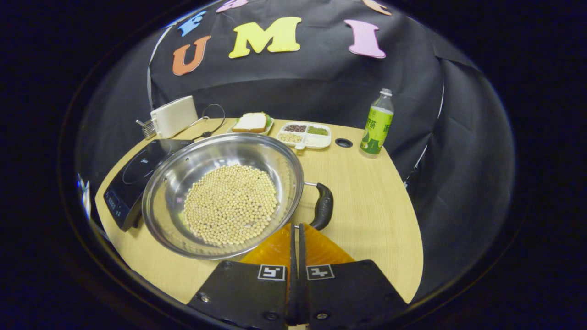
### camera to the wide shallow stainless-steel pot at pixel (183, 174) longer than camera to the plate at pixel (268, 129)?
no

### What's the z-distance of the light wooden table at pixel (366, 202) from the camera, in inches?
10 in

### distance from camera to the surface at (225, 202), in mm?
227 mm

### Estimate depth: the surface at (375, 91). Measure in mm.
517 mm

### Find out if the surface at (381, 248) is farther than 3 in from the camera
yes

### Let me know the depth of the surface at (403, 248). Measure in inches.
6 in

